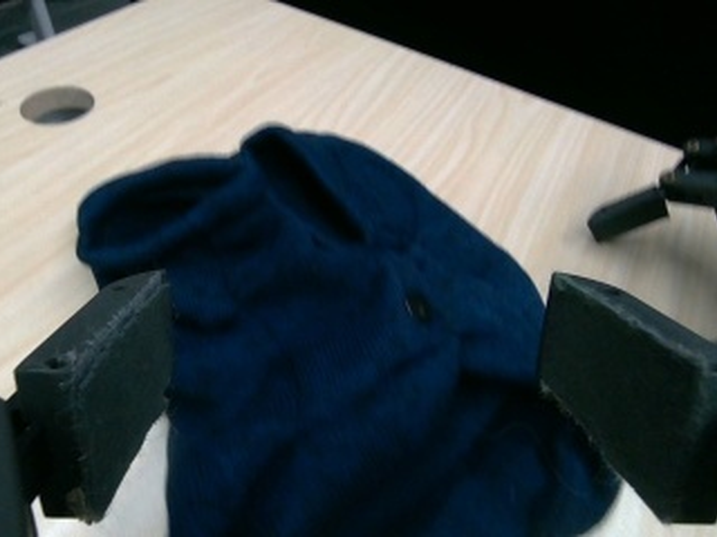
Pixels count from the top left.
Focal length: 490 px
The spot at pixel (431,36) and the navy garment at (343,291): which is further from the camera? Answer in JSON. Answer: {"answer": "spot at pixel (431,36)"}
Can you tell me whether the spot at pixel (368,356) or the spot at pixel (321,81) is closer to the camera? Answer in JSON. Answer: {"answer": "spot at pixel (368,356)"}
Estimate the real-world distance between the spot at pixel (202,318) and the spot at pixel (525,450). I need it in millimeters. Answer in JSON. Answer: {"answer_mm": 137}
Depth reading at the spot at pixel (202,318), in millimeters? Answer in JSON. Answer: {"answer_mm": 193}
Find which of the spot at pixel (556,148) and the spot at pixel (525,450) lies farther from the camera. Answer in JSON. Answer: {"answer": "spot at pixel (556,148)"}
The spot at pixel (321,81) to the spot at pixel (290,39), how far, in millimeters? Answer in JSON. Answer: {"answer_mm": 75}
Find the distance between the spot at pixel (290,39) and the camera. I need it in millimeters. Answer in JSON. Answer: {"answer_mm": 427}
